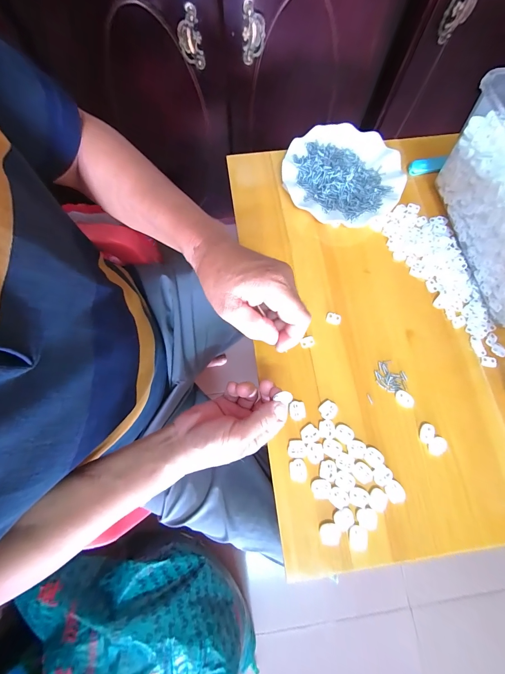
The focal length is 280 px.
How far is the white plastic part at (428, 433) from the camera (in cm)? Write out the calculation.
Opposite edges: (426, 422), (426, 444)
Physical size ≈ 2.7 cm
Size in pixels = 444 - 422 = 22 px
Distance from the camera = focal length × physical size / size in pixels = 280 × 2.7 / 22 = 34.4 cm
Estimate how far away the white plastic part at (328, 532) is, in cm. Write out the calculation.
Opposite edges: (330, 521), (330, 546)
Physical size ≈ 2.8 cm
Size in pixels = 546 - 521 = 25 px
Distance from the camera = focal length × physical size / size in pixels = 280 × 2.8 / 25 = 31.4 cm
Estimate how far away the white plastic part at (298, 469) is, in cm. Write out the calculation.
Opposite edges: (298, 458), (298, 483)
Physical size ≈ 2.9 cm
Size in pixels = 483 - 458 = 25 px
Distance from the camera = focal length × physical size / size in pixels = 280 × 2.9 / 25 = 32.5 cm
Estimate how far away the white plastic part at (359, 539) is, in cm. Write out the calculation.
Opposite edges: (357, 524), (357, 552)
Physical size ≈ 3.1 cm
Size in pixels = 552 - 524 = 28 px
Distance from the camera = focal length × physical size / size in pixels = 280 × 3.1 / 28 = 31.0 cm
